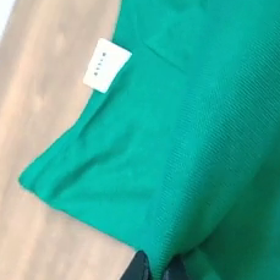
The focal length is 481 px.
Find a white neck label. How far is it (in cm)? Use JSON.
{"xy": [105, 66], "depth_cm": 32.3}
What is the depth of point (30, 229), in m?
0.345
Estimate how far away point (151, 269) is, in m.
0.128
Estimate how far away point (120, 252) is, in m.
0.308
